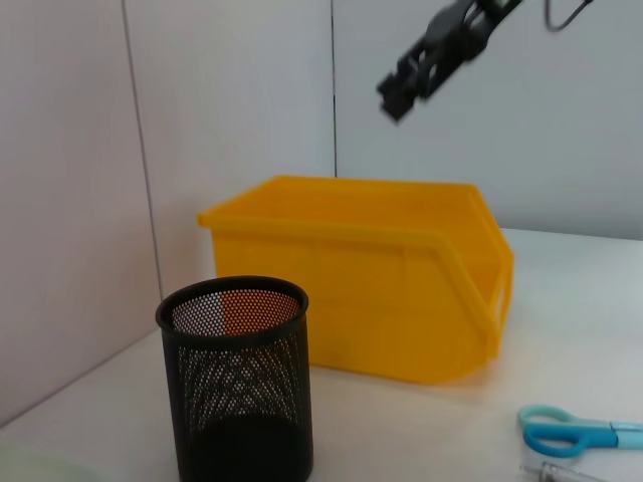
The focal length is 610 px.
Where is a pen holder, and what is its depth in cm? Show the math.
Location: (236, 376)
Opposite edges: (168, 382), (309, 377)
Span in the image = √((309 - 168)² + (382 - 377)²) = 141 px
Real span ≈ 7.6 cm
Distance = focal length × real span / span in the image = 610 × 7.6 / 141 = 32.9 cm
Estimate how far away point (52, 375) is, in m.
0.441
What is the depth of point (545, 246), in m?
0.723
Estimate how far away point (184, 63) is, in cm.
53.0
